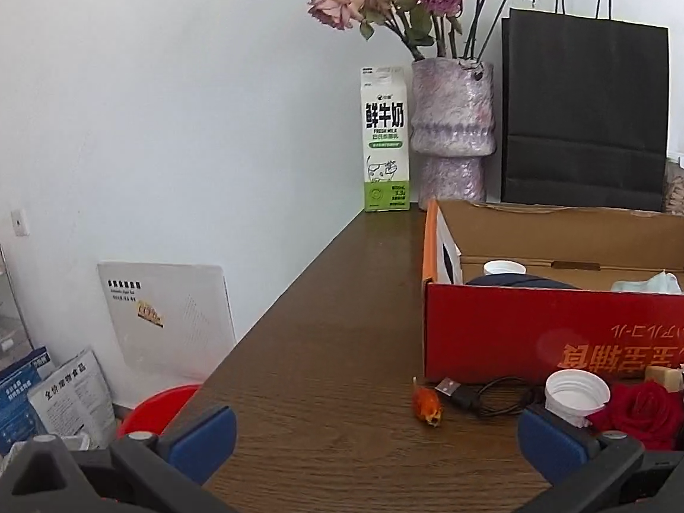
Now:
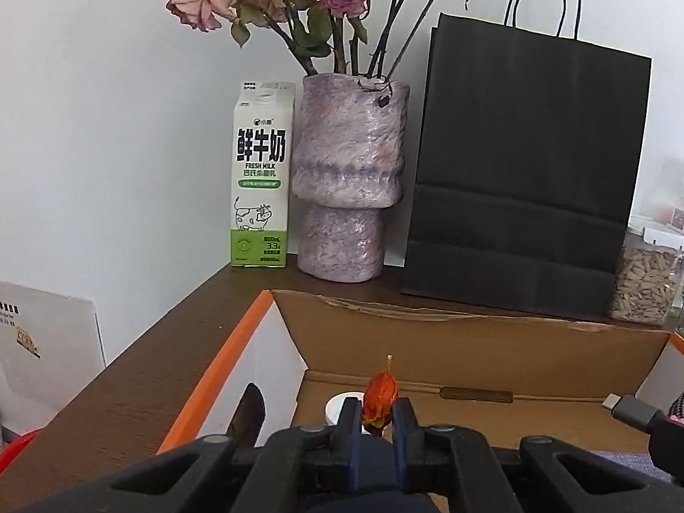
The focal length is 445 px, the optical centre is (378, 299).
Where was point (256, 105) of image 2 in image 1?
[377, 85]
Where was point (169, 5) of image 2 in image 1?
[313, 10]
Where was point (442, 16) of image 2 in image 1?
[511, 10]
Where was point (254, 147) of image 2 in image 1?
[379, 117]
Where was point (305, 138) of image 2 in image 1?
[421, 107]
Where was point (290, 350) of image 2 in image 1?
[451, 241]
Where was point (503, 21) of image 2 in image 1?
[555, 10]
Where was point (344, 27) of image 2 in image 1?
[444, 23]
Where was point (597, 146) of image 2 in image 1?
[636, 98]
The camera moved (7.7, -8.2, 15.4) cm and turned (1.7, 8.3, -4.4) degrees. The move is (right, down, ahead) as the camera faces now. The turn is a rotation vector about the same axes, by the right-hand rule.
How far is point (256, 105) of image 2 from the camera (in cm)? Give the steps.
Match in image 1: (377, 85)
Lens distortion: too large to triangulate
Depth ≈ 48.1 cm
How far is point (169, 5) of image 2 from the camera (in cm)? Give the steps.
Match in image 1: (313, 10)
Lens distortion: too large to triangulate
Depth ≈ 31.9 cm
